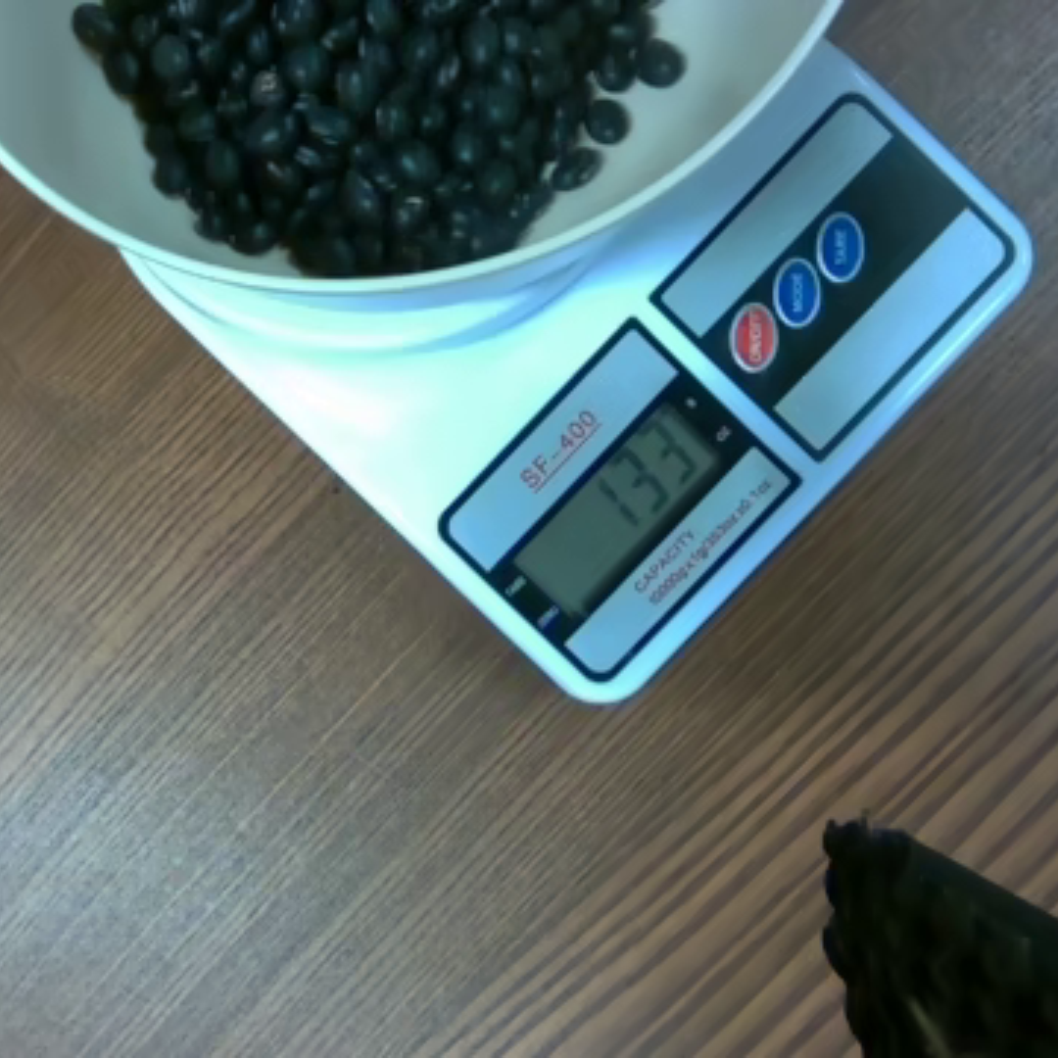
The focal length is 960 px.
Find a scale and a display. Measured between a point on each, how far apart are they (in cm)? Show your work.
Scale: at (595, 445), depth ≈ 22.2 cm
Display: at (633, 498), depth ≈ 22.3 cm
Difference across the image ≈ 1.5 cm
Depth difference = 22.3 − 22.2 = 0.1 cm
Total distance = √(difference across the image² + depth difference²) = √(1.5² + 0.1²) = 1.5 cm
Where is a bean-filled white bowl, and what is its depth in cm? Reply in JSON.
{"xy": [33, 101], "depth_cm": 17.9}
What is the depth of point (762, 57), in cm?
15.8
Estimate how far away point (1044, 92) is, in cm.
23.7
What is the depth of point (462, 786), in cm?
24.2
